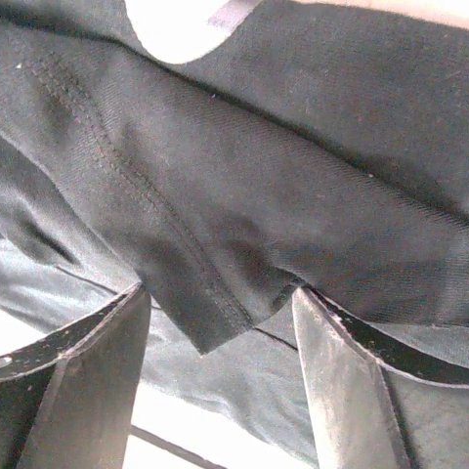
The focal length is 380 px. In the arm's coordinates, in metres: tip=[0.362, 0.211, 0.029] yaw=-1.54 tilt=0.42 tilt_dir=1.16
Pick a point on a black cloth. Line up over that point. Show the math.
Black cloth: at (203, 313)
Spot straight below the gripper: (221, 289)
Offset right in the picture ≈ -0.003 m
Offset up in the picture ≈ -0.005 m
Picture right, in the arm's axes = (cos(yaw), sin(yaw)) = (cos(-1.54), sin(-1.54)) = (0.031, -1.000)
Picture up, in the arm's axes = (-sin(yaw), cos(yaw)) = (1.000, 0.031)
Move = offset right × picture right + offset up × picture up = -0.003 × (0.031, -1.000) + (-0.005) × (1.000, 0.031) = (-0.005, 0.003) m
New position = tip + move = (0.362, 0.211) + (-0.005, 0.003) = (0.357, 0.214) m
Distance to move = √((-0.005)² + 0.003²) = 0.006 m
Lined up already (within 0.02 m)? 0.006 < 0.02, so yes
